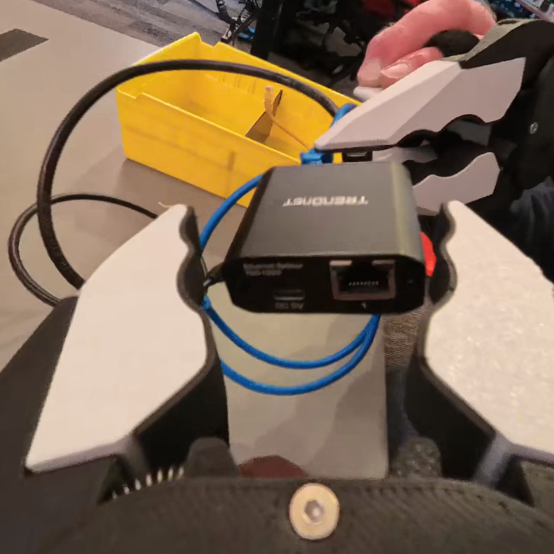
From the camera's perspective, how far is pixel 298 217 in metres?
0.111

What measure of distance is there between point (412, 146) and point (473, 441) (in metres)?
0.164

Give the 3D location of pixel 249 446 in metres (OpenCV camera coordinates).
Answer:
(-0.018, 0.128, 0.330)

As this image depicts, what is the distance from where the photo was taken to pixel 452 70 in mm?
139

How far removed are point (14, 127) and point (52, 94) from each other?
0.090m

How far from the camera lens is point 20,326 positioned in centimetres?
34.6

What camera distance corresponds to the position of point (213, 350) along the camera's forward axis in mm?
78

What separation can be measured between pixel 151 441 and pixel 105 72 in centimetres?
68.9

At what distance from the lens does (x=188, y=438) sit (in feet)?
0.246

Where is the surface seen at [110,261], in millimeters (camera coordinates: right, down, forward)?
(-40, -5, 102)

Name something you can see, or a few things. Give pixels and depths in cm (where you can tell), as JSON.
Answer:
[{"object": "black switch", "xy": [330, 238], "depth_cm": 10.1}, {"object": "black cord", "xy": [48, 171]}, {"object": "blue cord", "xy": [295, 391]}, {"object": "yellow bin", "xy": [202, 140], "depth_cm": 43.9}]

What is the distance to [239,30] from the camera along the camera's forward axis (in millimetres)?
2516

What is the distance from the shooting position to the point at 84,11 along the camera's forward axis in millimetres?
2263

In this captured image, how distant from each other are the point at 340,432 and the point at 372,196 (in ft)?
0.942

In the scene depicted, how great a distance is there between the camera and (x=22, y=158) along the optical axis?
1.507 feet
